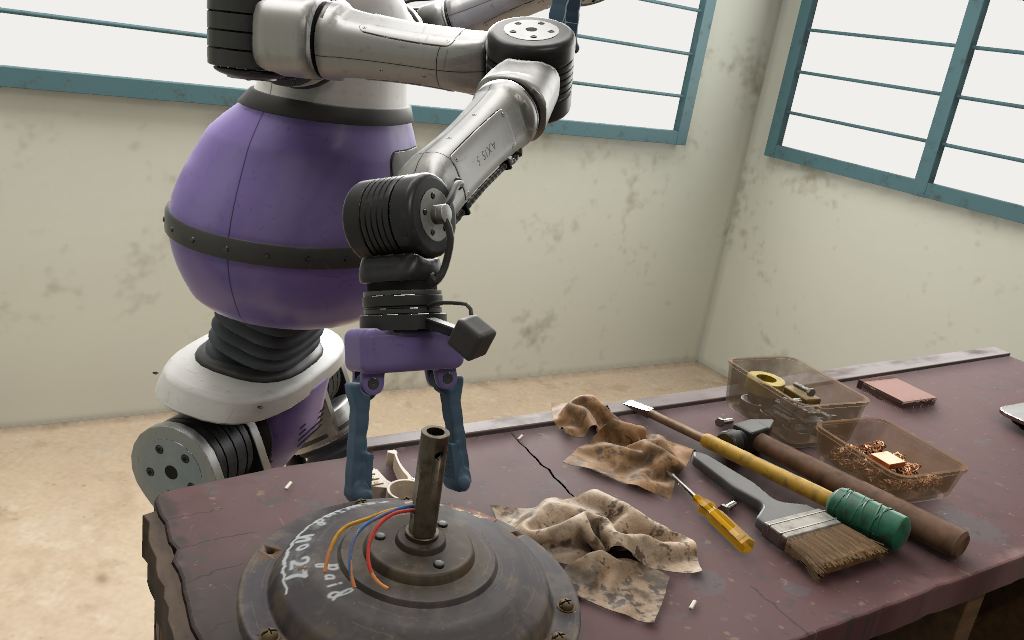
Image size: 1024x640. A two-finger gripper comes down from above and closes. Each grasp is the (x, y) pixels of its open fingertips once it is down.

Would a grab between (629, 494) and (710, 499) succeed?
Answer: Yes

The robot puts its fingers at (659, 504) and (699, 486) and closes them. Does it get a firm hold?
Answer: Yes

